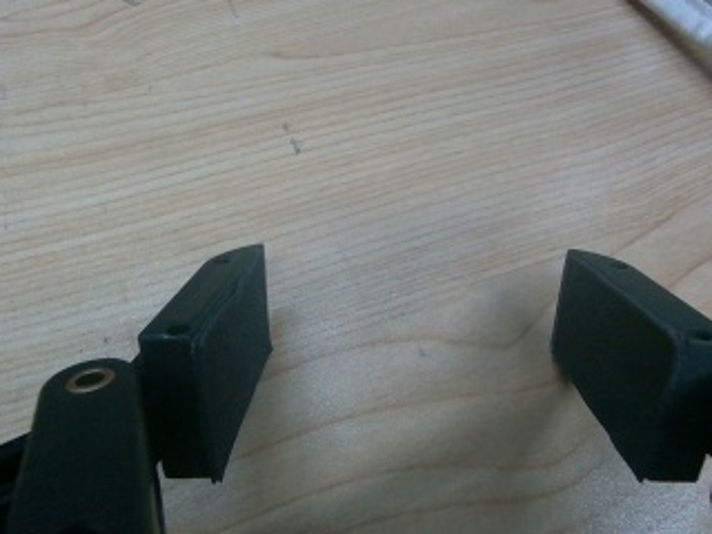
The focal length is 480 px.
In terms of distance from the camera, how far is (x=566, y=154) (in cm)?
13.1

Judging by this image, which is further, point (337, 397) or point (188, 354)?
point (337, 397)

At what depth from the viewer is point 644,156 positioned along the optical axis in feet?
0.427

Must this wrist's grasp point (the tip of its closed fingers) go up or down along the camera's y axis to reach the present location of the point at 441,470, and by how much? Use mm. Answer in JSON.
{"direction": "down", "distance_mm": 32}

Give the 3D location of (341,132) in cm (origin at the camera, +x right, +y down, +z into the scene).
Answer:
(-0.4, -3.8, 13.5)

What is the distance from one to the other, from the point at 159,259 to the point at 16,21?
110 mm

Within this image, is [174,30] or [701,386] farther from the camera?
[174,30]

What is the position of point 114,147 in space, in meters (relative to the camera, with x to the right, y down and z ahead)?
(-0.066, -0.033, 0.134)

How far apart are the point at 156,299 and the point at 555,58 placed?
13.5 cm

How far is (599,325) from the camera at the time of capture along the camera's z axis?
0.077 metres

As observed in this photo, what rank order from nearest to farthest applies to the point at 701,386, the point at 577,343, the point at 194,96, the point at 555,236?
the point at 701,386, the point at 577,343, the point at 555,236, the point at 194,96

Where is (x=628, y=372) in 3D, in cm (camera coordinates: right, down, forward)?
(4.0, 1.6, 7.0)

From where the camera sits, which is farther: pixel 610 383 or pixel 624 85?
pixel 624 85

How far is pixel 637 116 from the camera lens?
0.137m

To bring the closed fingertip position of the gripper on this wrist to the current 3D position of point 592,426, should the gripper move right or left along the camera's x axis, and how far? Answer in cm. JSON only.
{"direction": "right", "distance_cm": 3.6}

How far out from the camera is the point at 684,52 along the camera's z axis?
0.150 m

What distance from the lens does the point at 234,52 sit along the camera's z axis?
0.152m

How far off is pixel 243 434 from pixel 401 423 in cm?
3.2

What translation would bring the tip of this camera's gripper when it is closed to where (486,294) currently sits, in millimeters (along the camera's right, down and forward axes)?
(17, -1, -2)

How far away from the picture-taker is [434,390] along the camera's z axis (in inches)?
3.99

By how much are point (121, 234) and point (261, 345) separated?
0.169ft

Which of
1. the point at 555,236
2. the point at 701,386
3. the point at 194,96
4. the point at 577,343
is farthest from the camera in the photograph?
the point at 194,96

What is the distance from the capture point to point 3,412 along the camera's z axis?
3.97 inches

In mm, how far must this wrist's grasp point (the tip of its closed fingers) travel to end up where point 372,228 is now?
21

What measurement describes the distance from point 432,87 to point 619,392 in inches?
4.07

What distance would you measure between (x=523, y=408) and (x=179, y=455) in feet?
0.221

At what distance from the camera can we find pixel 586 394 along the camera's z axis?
81 millimetres
